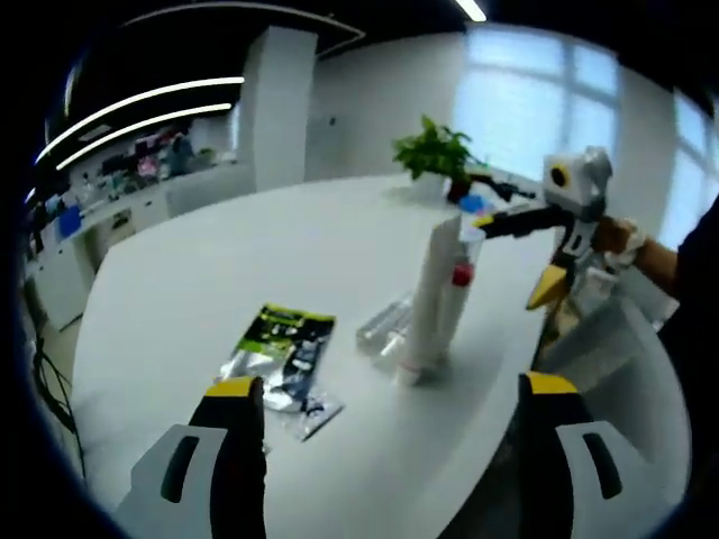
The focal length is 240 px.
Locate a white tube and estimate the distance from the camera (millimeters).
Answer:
(427, 298), 180 millimeters

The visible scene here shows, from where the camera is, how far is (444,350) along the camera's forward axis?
277 millimetres

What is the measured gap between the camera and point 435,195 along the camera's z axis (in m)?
1.013

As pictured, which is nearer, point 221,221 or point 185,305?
point 185,305

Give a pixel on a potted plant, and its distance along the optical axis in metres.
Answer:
(433, 152), 0.909 metres

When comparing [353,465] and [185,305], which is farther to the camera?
[185,305]

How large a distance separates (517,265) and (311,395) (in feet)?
1.802

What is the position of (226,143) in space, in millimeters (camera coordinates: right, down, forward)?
(-2846, -2425, 3132)

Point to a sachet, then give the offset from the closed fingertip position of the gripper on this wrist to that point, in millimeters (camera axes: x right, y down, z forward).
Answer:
(281, 341), offset (-128, 33, 155)

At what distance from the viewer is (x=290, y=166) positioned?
97.59 inches

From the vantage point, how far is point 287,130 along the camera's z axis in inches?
85.50

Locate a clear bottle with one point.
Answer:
(382, 326)

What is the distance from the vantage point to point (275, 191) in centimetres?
97.0

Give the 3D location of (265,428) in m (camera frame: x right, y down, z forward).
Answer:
(-0.118, 0.152, 0.182)

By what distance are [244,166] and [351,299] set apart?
104.9 cm

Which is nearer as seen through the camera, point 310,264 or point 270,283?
point 270,283

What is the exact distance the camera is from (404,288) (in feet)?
1.360

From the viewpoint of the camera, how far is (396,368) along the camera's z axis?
27.0 centimetres

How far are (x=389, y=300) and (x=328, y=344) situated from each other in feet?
0.424

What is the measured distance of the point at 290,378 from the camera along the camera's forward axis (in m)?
0.236

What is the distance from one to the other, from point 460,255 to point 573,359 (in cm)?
23.0
